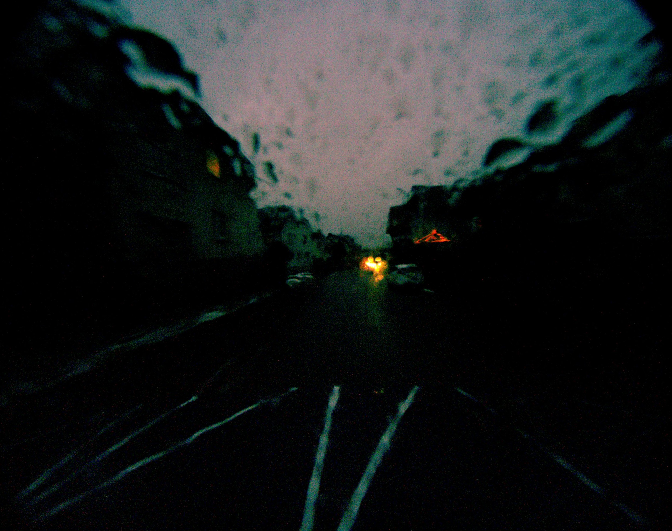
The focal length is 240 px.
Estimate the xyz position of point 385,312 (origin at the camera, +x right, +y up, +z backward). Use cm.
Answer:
(171, -158, -840)

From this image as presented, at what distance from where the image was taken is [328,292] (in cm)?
1428

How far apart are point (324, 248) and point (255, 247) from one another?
40480 millimetres

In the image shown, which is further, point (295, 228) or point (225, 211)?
point (295, 228)

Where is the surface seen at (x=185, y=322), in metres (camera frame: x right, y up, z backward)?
(-4.23, -1.53, -6.57)

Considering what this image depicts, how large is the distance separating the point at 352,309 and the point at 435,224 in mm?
24210

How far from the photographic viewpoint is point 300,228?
37.1m

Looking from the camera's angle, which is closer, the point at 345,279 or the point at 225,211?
the point at 225,211

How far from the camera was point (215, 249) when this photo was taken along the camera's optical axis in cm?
1106

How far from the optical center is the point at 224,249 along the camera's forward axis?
12.0m

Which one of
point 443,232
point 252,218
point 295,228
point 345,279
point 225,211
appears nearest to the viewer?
point 225,211

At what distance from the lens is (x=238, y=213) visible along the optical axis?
14215mm

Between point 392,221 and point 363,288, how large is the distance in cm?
3378

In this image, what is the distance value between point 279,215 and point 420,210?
20569 mm

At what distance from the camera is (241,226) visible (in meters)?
14.5

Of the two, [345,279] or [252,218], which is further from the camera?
[345,279]

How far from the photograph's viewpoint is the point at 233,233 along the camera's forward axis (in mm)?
13288

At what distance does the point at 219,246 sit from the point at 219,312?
15.2 feet

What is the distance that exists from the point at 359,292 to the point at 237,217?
8.57 metres

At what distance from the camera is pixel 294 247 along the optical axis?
3554cm

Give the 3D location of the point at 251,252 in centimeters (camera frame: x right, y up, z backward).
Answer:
(-585, 109, -1603)

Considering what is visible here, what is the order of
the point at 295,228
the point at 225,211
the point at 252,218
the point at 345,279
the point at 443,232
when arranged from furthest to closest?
1. the point at 295,228
2. the point at 443,232
3. the point at 345,279
4. the point at 252,218
5. the point at 225,211

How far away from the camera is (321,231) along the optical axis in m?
63.2
